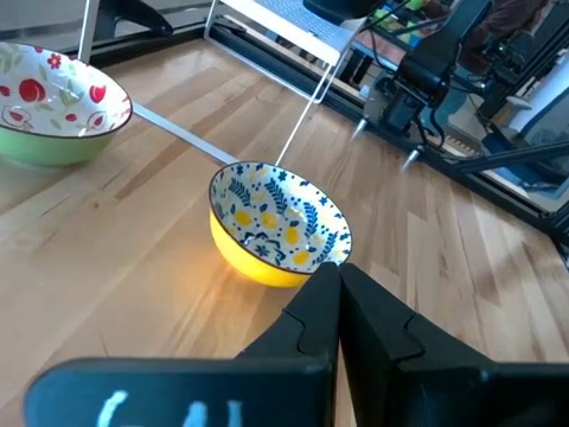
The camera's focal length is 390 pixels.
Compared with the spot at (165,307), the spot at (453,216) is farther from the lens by 311 millimeters.
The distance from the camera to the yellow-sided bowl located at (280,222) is 350 millimeters.
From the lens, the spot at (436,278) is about 425 millimeters away.
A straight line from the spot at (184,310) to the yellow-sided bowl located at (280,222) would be 122 millimeters long.
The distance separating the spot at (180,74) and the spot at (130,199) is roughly 272 millimeters.
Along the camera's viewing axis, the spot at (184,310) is 264 millimeters out.
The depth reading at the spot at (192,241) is 313 millimeters.
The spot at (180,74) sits 525 millimeters from the camera.
